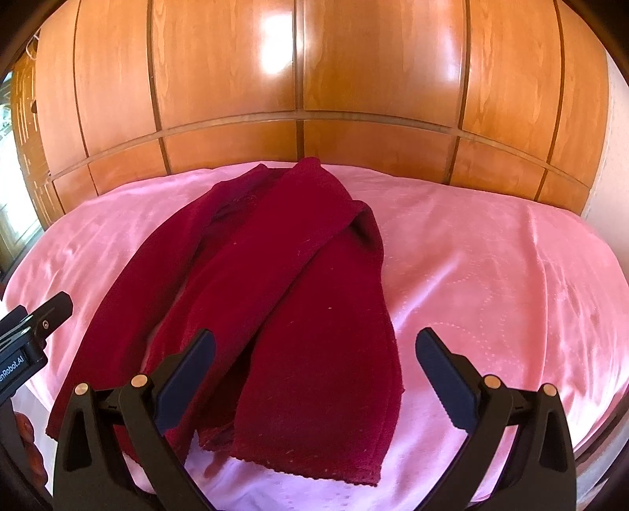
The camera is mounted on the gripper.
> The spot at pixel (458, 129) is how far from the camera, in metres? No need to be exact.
Approximately 0.46 m.
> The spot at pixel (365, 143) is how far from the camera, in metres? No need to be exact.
Approximately 0.53 m.
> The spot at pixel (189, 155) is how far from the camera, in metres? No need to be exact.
Approximately 0.55 m.
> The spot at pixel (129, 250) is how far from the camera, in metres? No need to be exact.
Approximately 0.38 m.
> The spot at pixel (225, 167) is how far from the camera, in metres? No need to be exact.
Approximately 0.55 m.
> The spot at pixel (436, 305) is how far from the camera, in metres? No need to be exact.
Approximately 0.29 m.
